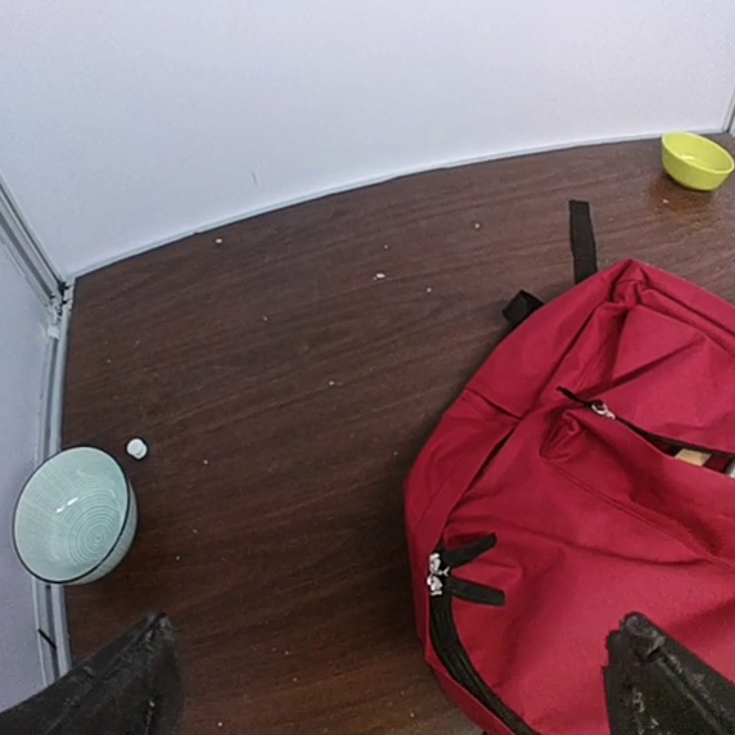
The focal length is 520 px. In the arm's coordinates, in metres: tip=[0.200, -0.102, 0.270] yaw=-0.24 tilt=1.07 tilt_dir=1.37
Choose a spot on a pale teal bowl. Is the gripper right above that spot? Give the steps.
Pale teal bowl: pixel (77, 506)
Going straight down, the gripper lands at: (415, 697)
Error right in the picture ≈ -0.272 m
Error up in the picture ≈ 0.121 m
Picture right, in the arm's axes = (cos(yaw), sin(yaw)) = (cos(-0.24), sin(-0.24)) = (0.971, -0.238)
Picture up, in the arm's axes = (-sin(yaw), cos(yaw)) = (0.238, 0.971)
Move = error right × picture right + error up × picture up = -0.272 × (0.971, -0.238) + 0.121 × (0.238, 0.971) = (-0.235, 0.182) m
Goal = tip + move = (0.200, -0.102) + (-0.235, 0.182) = (-0.035, 0.080) m
Length of the move = √((-0.235)² + 0.182²) = 0.297 m
Lined up (within 0.02 m)? 0.297 ≥ 0.02, so no
